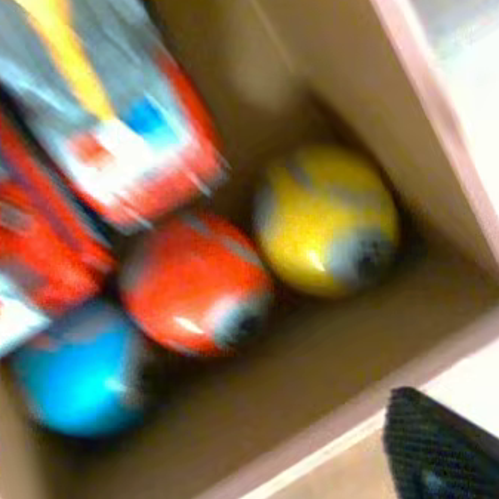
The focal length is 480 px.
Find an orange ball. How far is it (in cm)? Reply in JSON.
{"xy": [196, 283], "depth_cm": 18.4}
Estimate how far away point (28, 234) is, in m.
0.164
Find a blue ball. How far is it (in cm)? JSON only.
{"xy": [77, 364], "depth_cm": 18.6}
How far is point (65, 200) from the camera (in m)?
0.187
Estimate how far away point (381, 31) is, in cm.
12.5
